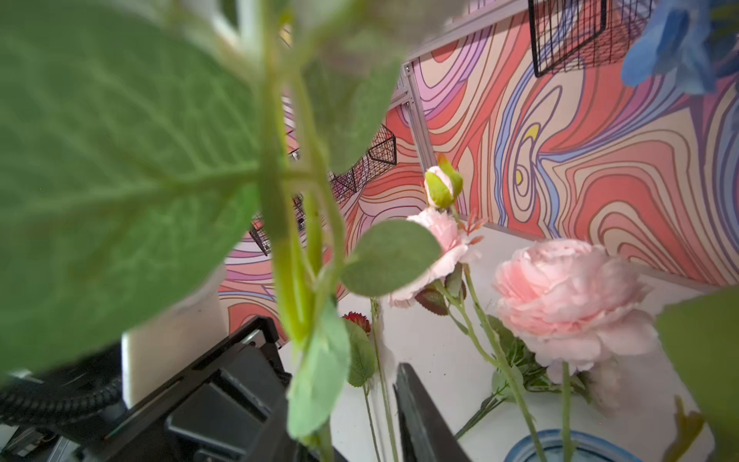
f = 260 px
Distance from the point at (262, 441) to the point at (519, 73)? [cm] around 65.1 cm
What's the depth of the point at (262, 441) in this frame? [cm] around 6.1 cm
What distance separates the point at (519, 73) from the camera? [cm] around 50.2 cm
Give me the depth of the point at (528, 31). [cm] around 45.7 cm
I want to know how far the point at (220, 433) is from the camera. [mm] around 106 mm
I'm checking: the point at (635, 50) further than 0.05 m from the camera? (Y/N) Y
